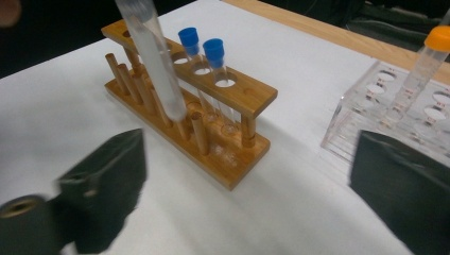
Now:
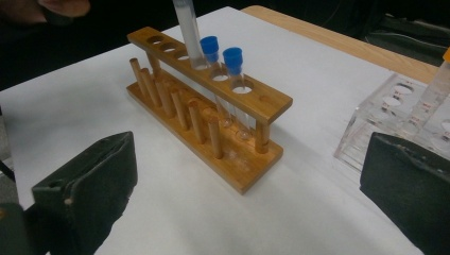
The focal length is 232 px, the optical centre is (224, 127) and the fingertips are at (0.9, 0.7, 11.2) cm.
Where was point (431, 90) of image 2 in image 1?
[413, 77]
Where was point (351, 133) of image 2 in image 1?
[337, 122]
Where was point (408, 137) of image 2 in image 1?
[391, 125]
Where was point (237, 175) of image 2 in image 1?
[224, 171]
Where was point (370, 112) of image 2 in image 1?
[355, 100]
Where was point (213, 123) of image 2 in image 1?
[197, 119]
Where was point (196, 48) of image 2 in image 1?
[175, 40]
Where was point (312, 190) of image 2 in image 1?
[300, 182]
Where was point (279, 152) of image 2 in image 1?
[266, 145]
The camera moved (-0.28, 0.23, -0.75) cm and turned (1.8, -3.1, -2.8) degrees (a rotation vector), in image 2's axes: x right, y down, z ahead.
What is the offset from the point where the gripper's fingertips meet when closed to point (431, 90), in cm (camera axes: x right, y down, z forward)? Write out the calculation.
Same point in image 1: (413, 77)
Lens distortion: small
Without the rotation = (413, 77) rotated by (-1.8, 3.1, 2.8) degrees = (436, 92)
Parallax in x = 436 - 431 = 5 px, too small to triangulate
Depth ≈ 20.4 cm
Right of the camera ≈ 18.4 cm
Down from the camera ≈ -3.2 cm
From the fingertips = (right, down, depth) - fingertips = (18.4, -3.2, 20.4) - (0.9, 0.7, 11.2) = (17.5, -3.9, 9.2) cm
Would the fingertips close on that exact spot? no
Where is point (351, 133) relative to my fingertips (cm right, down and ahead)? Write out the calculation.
Same point in image 1: (337, 122)
Lens distortion: small
Without the rotation = (337, 122) rotated by (-1.8, 3.1, 2.8) degrees = (353, 135)
Parallax in x = 353 - 351 = 2 px, too small to triangulate
Depth ≈ 22.8 cm
Right of the camera = (x - centre x) * depth / focal length = (351 - 224) * 22.8 / 232 = 12.5 cm
Down from the camera = (y - centre y) * depth / focal length = (133 - 127) * 22.8 / 232 = 0.6 cm
From the fingertips = (right, down, depth) - fingertips = (12.5, 0.6, 22.8) - (0.9, 0.7, 11.2) = (11.6, -0.1, 11.6) cm
Would the fingertips close on that exact spot? no
